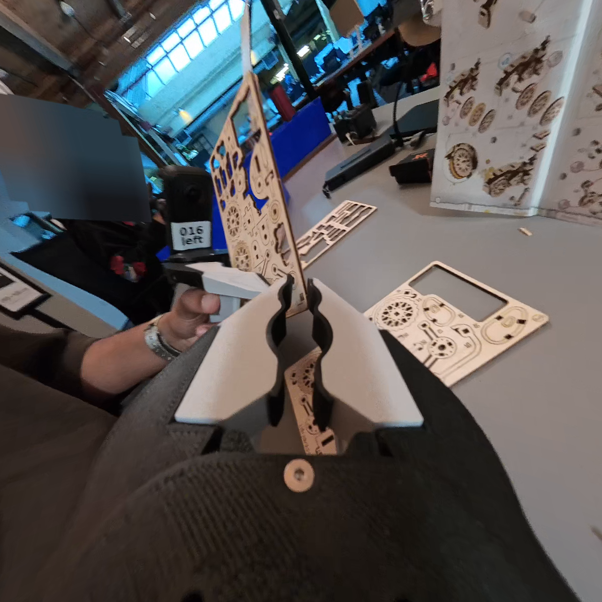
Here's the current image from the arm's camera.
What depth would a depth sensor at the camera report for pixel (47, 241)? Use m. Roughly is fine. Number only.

1.0

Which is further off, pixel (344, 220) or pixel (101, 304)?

pixel (101, 304)

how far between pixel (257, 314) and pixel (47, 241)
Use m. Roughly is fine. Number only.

1.4

